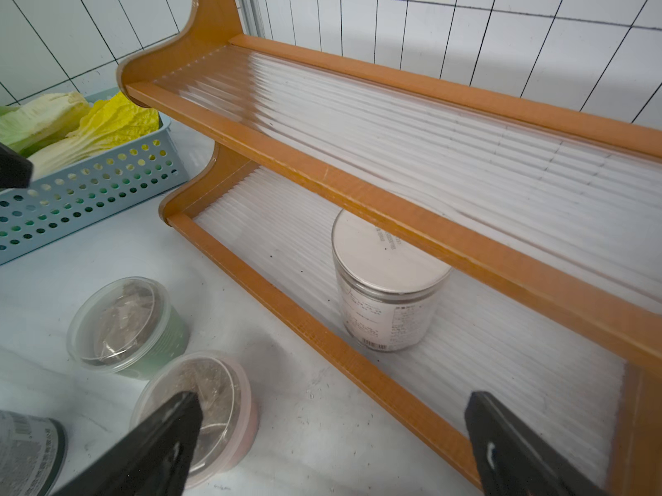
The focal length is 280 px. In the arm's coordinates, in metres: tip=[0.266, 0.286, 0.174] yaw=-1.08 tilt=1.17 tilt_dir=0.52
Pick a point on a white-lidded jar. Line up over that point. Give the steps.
White-lidded jar: pixel (385, 292)
Spot straight below the gripper: (350, 461)
Offset right in the image: about 0.028 m
Offset up in the image: about 0.071 m
Image right, in the arm's axes = (cos(yaw), sin(yaw)) = (cos(-1.08), sin(-1.08)) = (0.471, -0.882)
Image up, in the arm's axes = (-sin(yaw), cos(yaw)) = (0.882, 0.471)
Move = offset right * image right + offset up * image up = 0.028 * (0.471, -0.882) + 0.071 * (0.882, 0.471) = (0.076, 0.009) m
New position = tip + move = (0.266, 0.286) + (0.076, 0.009) = (0.342, 0.295) m
Length of the move = sqrt(0.076^2 + 0.009^2) = 0.077 m
Lined up before moving (within 0.02 m)? 0.077 >= 0.02, so no
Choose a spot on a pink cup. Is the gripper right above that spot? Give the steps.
Pink cup: pixel (224, 395)
Spot straight below the gripper: (350, 461)
Offset right in the image: about -0.087 m
Offset up in the image: about 0.031 m
Image right, in the arm's axes = (cos(yaw), sin(yaw)) = (cos(-1.08), sin(-1.08)) = (0.471, -0.882)
Image up, in the arm's axes = (-sin(yaw), cos(yaw)) = (0.882, 0.471)
Move = offset right * image right + offset up * image up = -0.087 * (0.471, -0.882) + 0.031 * (0.882, 0.471) = (-0.014, 0.091) m
New position = tip + move = (0.266, 0.286) + (-0.014, 0.091) = (0.252, 0.377) m
Length of the move = sqrt((-0.014)^2 + 0.091^2) = 0.092 m
Lined up (within 0.02 m)? 0.092 >= 0.02, so no
